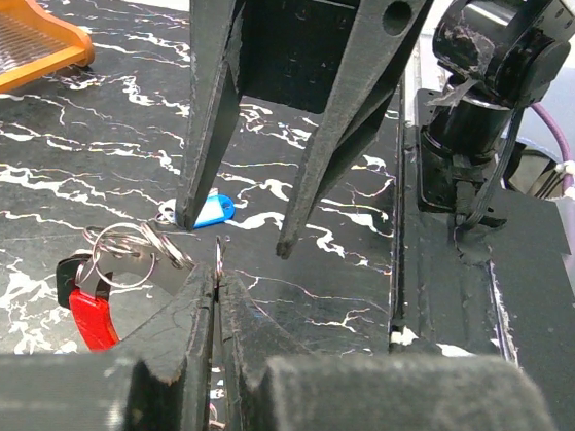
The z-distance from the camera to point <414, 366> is 3.4 centimeters.
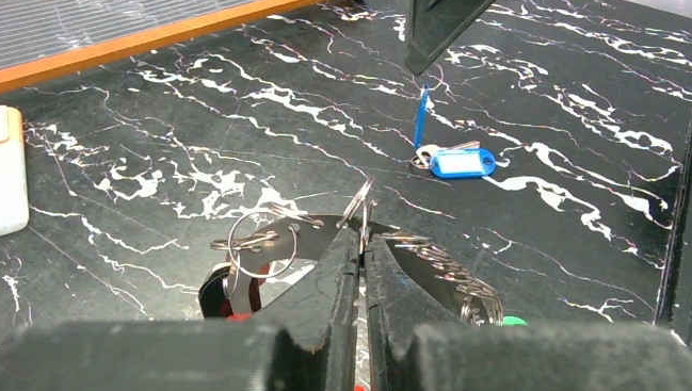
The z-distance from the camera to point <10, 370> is 3.3 centimeters.
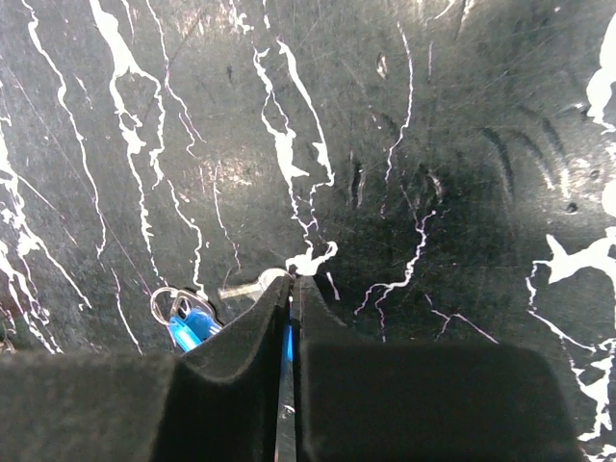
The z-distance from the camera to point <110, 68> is 14.9 centimeters.
